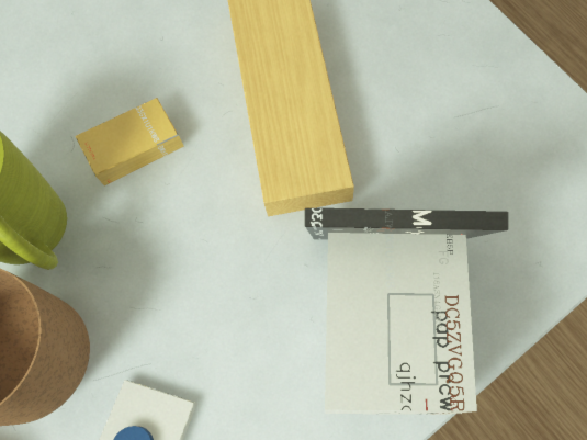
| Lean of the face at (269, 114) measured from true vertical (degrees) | 90 |
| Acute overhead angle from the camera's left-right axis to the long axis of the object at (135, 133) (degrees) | 29 |
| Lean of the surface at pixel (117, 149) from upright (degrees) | 90 |
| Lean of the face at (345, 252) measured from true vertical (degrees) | 90 |
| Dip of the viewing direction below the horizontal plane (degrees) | 70 |
